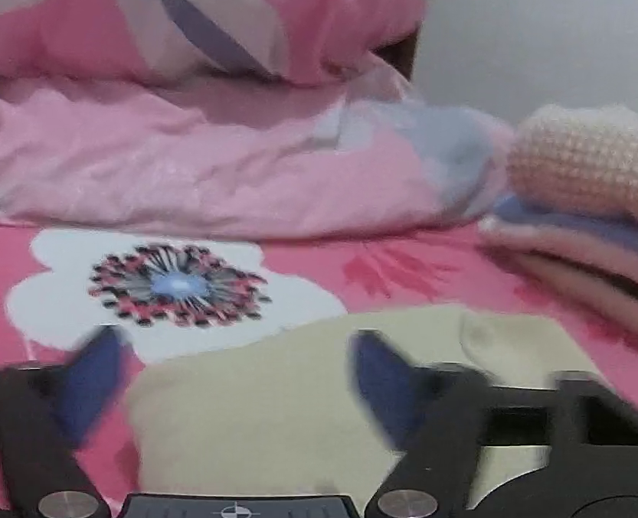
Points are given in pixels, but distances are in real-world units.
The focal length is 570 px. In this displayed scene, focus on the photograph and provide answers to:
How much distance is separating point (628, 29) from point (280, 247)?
1.384 meters

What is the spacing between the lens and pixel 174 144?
55.1cm

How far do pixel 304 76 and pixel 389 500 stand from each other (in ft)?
2.215

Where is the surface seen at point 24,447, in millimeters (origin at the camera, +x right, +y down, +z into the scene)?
(-38, 26, 67)

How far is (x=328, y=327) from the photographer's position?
0.264m

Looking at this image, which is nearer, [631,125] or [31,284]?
[31,284]

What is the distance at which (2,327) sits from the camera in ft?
1.017

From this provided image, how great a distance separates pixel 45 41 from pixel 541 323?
1.915 ft

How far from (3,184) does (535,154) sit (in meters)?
0.492

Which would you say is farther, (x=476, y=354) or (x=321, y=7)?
(x=321, y=7)

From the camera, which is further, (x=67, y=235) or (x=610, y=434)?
(x=67, y=235)

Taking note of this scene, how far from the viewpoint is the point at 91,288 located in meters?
0.382

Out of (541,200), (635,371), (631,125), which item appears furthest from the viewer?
(541,200)

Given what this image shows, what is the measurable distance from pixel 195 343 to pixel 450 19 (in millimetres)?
1934

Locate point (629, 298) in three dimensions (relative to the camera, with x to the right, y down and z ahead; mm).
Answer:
(290, 42, 476)

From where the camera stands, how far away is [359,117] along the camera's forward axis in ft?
2.319

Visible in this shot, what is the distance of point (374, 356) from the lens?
127mm

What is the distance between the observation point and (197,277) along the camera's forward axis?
0.432 m

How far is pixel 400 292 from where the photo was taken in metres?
0.487

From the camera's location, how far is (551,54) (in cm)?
159.6

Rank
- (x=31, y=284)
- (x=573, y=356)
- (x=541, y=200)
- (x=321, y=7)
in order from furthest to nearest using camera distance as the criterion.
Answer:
(x=321, y=7) > (x=541, y=200) > (x=31, y=284) > (x=573, y=356)

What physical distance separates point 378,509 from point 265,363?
0.173m

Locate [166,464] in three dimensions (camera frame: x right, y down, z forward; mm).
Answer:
(-52, 74, 189)
